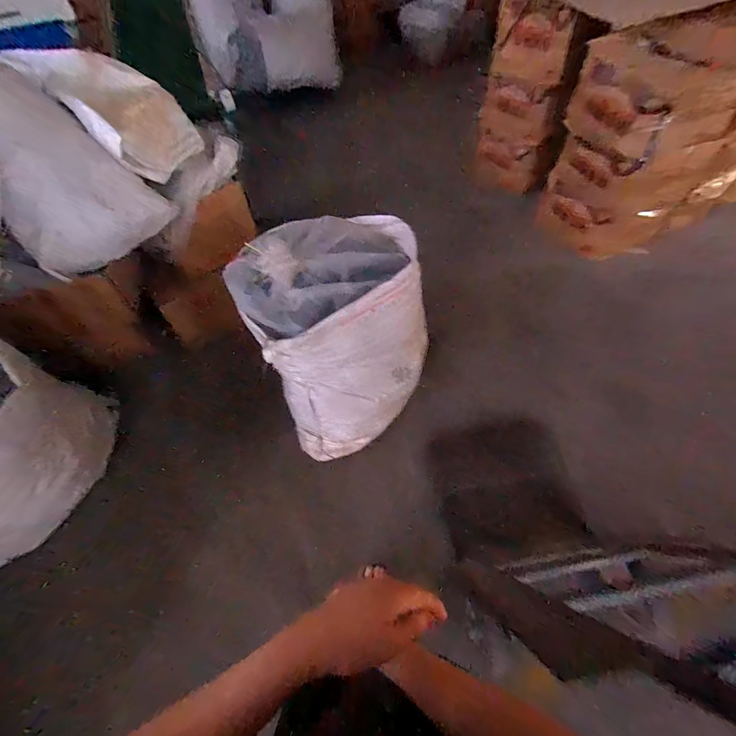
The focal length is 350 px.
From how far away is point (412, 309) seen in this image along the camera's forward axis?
4.166 ft

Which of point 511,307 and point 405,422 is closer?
point 511,307

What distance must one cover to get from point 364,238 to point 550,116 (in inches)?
43.01

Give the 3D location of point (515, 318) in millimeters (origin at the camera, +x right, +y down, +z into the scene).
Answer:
(591, -197, 1419)

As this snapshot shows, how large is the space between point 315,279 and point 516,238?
791 mm

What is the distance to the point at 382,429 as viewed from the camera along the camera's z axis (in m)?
1.56

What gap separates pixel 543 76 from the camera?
166.9cm

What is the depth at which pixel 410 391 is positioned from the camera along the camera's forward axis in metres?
1.53

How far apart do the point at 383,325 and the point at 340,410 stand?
1.292 feet

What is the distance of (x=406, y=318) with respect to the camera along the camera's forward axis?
4.168ft

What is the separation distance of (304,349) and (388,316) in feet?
1.02

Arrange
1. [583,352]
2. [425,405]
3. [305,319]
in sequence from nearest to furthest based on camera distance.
[305,319], [583,352], [425,405]

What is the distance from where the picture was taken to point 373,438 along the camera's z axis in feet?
5.13

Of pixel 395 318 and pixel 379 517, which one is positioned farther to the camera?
pixel 379 517

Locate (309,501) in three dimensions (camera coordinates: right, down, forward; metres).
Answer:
(-0.253, 0.579, 1.537)

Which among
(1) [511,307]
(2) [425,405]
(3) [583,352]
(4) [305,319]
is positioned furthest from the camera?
(2) [425,405]

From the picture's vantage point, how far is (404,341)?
1.32 meters

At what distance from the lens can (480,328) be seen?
1495 mm

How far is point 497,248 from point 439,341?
1.443 feet

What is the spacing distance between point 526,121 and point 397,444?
154.9 cm

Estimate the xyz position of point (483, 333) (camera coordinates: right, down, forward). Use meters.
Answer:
(0.487, -0.145, 1.491)

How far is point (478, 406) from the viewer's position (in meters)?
1.49
